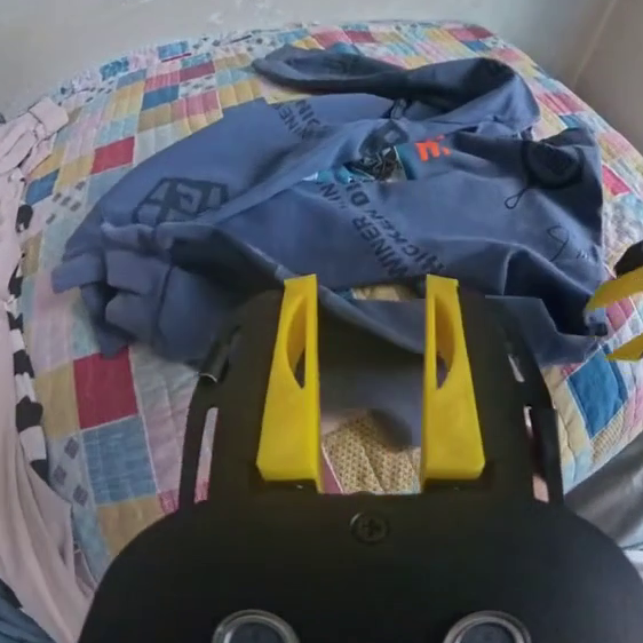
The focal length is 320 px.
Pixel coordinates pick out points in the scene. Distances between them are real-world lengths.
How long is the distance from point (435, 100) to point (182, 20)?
0.59 metres

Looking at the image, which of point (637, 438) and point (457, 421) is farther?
point (637, 438)

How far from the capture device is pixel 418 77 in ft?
1.17

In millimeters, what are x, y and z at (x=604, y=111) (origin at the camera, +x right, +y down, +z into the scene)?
(1210, -888, 829)

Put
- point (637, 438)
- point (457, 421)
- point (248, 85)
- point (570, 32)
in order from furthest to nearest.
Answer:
point (570, 32) > point (248, 85) > point (637, 438) > point (457, 421)

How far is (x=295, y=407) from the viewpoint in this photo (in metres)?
0.08

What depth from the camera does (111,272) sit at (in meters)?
0.25

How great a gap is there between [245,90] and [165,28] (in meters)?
0.33

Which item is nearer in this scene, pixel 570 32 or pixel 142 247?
pixel 142 247

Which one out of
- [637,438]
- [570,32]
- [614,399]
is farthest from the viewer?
[570,32]

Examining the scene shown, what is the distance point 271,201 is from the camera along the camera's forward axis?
290 mm

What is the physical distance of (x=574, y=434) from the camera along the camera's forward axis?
0.743 ft

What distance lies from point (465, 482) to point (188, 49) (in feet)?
2.76

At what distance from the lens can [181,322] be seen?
256 mm

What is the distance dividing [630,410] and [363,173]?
402 millimetres

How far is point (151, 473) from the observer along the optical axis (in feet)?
0.79

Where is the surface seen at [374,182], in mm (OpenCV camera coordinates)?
(54, -148, 318)

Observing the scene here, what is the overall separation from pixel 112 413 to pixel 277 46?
70.1cm

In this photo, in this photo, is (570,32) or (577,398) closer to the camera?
(577,398)

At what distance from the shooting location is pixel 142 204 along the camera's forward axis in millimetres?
274

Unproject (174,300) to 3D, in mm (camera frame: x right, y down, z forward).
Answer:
(-122, -14, 255)

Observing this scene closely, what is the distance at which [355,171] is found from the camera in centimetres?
32.9

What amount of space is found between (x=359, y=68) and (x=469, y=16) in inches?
23.45
